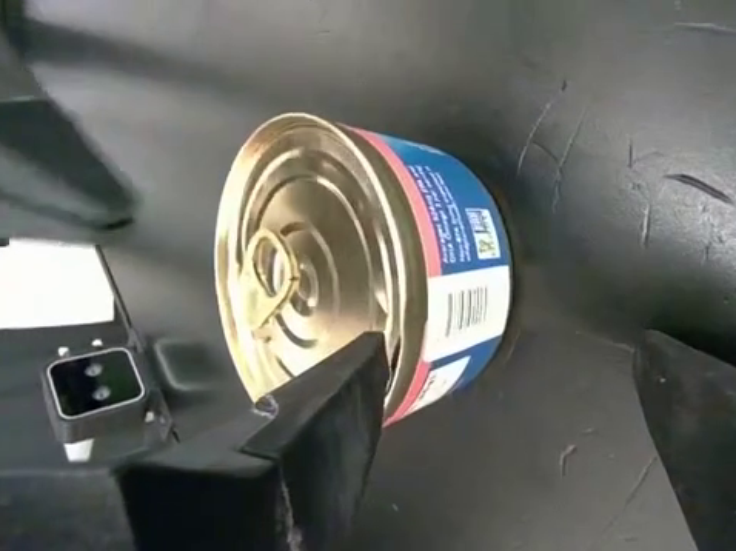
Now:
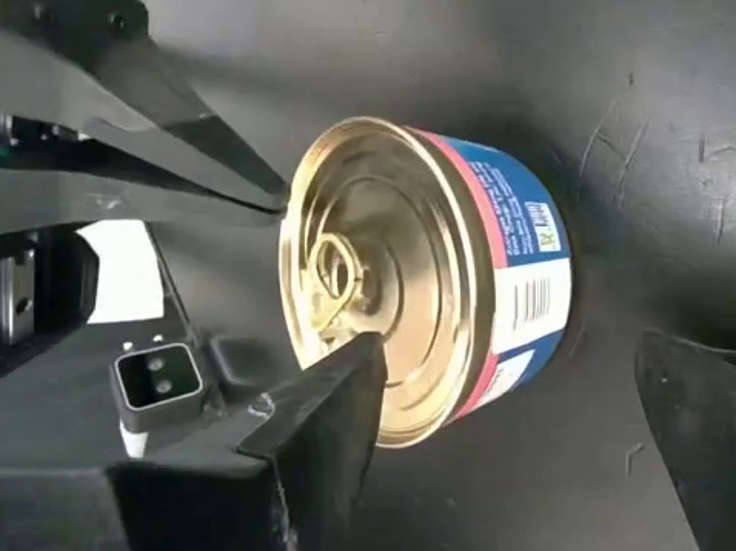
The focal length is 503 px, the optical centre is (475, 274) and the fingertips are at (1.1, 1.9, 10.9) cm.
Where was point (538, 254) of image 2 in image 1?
[475, 262]
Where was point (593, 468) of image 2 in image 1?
[529, 472]
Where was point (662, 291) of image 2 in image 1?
[594, 293]
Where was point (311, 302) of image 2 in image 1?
[247, 300]
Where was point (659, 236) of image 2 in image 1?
[591, 239]
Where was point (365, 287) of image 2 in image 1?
[301, 286]
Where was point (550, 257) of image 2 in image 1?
[488, 265]
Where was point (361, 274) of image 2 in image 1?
[297, 273]
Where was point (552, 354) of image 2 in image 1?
[489, 360]
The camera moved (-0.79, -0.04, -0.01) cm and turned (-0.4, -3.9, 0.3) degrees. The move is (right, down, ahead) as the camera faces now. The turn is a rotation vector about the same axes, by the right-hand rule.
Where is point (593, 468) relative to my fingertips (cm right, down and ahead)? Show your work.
Match in image 1: (529, 472)
Lens distortion: small
Corrected for the turn = (529, 472) rotated by (0.4, 3.9, -0.3) degrees = (565, 469)
Parallax in x = 565 - 593 = -28 px
Pixels from centre = 565 - 475 = 90 px
Depth = (focal length * move right - pixels from centre * move ahead) / parallax = (503 * (-0.79) - 90 * (-0.01)) / (-28) = (-397.37 - (-0.9)) / (-28) = -396.47 / (-28) = 14.2 cm
Right of the camera = (x - centre x) * depth / focal length = (593 - 475) * 14.2 / 503 = 3.3 cm
Down from the camera = (y - centre y) * depth / focal length = (468 - 274) * 14.2 / 503 = 5.5 cm
Offset = (right, down, depth) - fingertips = (3.3, 5.5, 14.2) - (1.1, 1.9, 10.9) = (2.2, 3.6, 3.3) cm
Would the fingertips close on that exact spot? no
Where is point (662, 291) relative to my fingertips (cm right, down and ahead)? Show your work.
Match in image 1: (594, 293)
Lens distortion: small
Corrected for the turn = (594, 293) rotated by (0.4, 3.9, -0.3) degrees = (631, 289)
Parallax in x = 631 - 662 = -31 px
Pixels from centre = 631 - 475 = 156 px
Depth = (focal length * move right - pixels from centre * move ahead) / parallax = (503 * (-0.79) - 156 * (-0.01)) / (-31) = (-397.37 - (-1.56)) / (-31) = -395.81 / (-31) = 12.8 cm
Right of the camera = (x - centre x) * depth / focal length = (662 - 475) * 12.8 / 503 = 4.8 cm
Down from the camera = (y - centre y) * depth / focal length = (291 - 274) * 12.8 / 503 = 0.4 cm
Offset = (right, down, depth) - fingertips = (4.8, 0.4, 12.8) - (1.1, 1.9, 10.9) = (3.7, -1.5, 1.9) cm
Would the fingertips close on that exact spot? no
